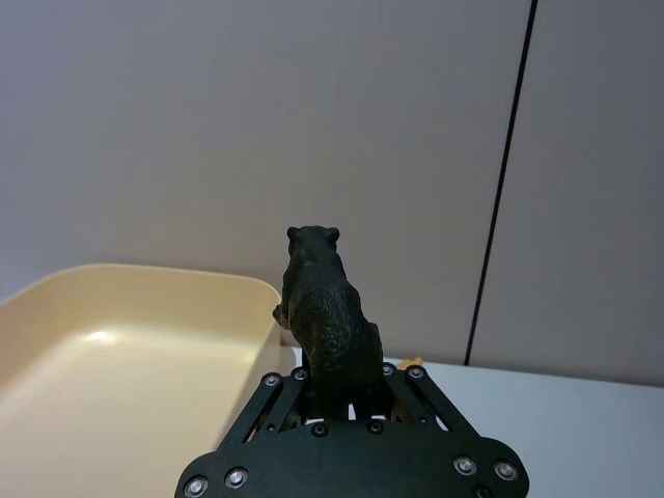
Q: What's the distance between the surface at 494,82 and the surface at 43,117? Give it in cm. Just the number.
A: 40.5
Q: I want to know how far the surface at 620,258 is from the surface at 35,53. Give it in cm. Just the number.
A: 55.0
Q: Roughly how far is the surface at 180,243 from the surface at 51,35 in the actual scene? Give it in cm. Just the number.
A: 21.0
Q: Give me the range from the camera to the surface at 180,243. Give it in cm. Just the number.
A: 41.9
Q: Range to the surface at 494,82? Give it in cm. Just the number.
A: 31.7
